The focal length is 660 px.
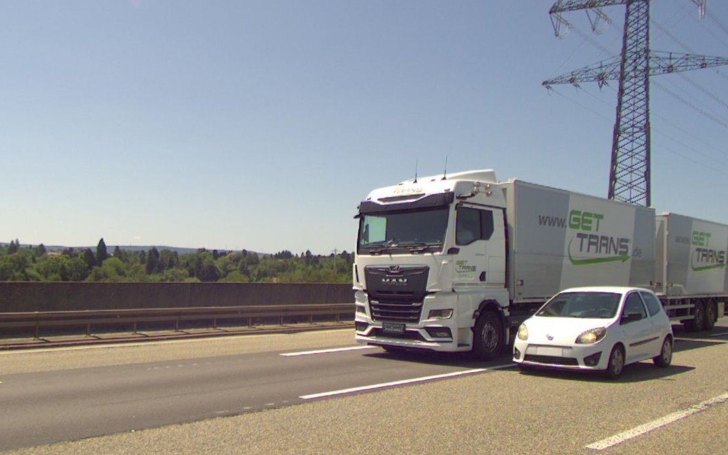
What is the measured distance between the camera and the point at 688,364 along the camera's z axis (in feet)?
43.8

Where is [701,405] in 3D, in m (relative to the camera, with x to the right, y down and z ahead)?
(4.08, 2.13, 8.77)

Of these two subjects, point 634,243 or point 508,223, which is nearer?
point 508,223

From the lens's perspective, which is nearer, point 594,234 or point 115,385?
point 115,385

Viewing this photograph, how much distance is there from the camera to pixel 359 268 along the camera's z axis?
14064mm

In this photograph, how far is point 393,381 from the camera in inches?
415

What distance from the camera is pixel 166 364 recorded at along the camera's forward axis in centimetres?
1148

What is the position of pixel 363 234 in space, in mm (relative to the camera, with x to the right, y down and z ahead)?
(-41, 147, 14250)

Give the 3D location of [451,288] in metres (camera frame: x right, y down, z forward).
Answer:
(1.60, 1.12, 12.76)

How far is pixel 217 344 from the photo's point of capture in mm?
15068

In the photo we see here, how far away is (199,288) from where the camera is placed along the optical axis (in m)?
19.0

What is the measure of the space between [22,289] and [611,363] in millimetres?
12766

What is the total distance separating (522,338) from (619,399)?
2.88 m

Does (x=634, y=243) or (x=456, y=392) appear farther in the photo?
(x=634, y=243)

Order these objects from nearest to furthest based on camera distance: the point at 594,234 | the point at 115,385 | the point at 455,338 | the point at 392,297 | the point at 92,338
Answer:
the point at 115,385 < the point at 455,338 < the point at 392,297 < the point at 92,338 < the point at 594,234

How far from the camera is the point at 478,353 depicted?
13429mm

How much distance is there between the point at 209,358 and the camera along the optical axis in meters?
12.5

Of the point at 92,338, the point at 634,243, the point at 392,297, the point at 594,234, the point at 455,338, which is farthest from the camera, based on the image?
the point at 634,243

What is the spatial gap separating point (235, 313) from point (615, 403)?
38.9ft

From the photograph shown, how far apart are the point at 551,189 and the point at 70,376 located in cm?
1097

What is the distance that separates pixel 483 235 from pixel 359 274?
2585 millimetres

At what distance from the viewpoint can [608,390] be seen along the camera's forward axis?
32.1 ft

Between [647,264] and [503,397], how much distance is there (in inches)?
481
